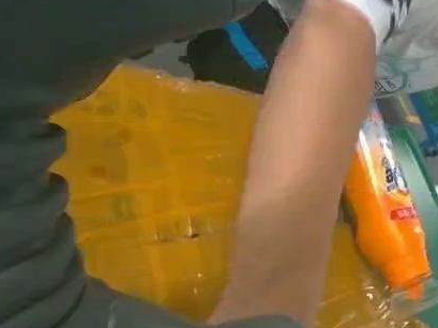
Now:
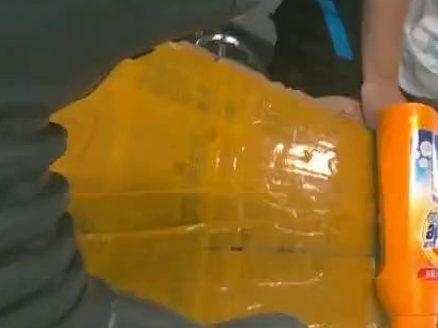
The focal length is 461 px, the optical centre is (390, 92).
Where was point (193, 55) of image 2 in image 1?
hidden
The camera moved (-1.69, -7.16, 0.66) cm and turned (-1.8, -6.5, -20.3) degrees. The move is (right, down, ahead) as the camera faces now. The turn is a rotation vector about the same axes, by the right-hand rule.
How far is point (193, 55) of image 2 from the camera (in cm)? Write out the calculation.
In image 1: hidden, so can't triangulate
Depth ≈ 33.7 cm
